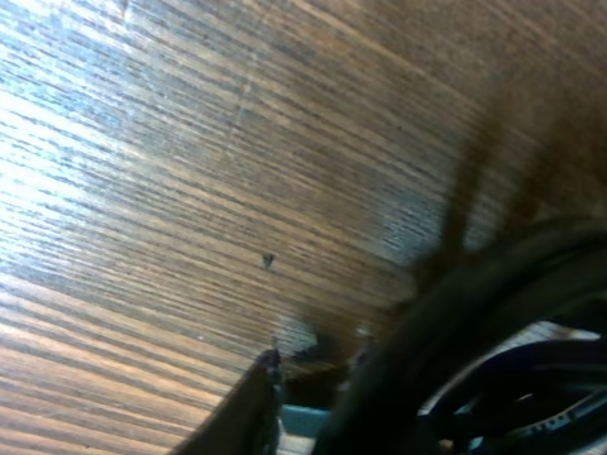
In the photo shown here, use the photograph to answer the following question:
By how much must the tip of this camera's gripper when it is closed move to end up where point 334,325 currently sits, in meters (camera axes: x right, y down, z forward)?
(0.004, -0.010, 0.003)

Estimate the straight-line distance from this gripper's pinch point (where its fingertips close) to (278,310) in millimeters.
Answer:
17

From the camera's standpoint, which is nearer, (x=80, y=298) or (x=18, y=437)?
(x=80, y=298)

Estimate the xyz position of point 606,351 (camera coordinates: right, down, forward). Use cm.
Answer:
(6.6, 2.7, 8.5)

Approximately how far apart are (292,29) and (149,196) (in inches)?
1.59

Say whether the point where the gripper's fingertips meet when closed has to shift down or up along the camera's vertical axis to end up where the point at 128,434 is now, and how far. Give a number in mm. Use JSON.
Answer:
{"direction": "down", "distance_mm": 24}

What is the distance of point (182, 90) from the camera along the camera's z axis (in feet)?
0.230

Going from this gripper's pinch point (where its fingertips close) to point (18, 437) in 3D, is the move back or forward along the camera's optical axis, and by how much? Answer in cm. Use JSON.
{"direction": "forward", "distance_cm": 2.1}

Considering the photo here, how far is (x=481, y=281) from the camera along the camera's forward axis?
0.081 metres

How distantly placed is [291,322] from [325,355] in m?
0.014

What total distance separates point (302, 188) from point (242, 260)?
0.83 inches

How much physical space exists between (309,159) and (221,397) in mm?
71

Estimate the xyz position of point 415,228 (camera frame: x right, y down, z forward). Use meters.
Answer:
(0.024, 0.000, 0.085)

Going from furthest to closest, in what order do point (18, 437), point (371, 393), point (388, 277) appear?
point (18, 437) > point (388, 277) > point (371, 393)

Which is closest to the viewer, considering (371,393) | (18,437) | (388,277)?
(371,393)

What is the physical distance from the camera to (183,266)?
0.088m

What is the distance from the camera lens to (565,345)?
0.088m

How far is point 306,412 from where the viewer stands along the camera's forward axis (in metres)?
0.107

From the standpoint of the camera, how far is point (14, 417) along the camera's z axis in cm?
11.1

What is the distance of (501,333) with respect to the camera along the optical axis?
7.6 centimetres

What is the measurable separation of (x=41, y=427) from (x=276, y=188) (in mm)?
97

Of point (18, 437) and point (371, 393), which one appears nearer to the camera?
point (371, 393)

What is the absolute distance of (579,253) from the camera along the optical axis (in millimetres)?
80

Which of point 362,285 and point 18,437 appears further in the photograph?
point 18,437

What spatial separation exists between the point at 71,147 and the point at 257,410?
56 mm

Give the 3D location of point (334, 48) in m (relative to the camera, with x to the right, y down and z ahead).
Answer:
(0.005, -0.029, 0.067)

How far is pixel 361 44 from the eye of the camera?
6.7cm
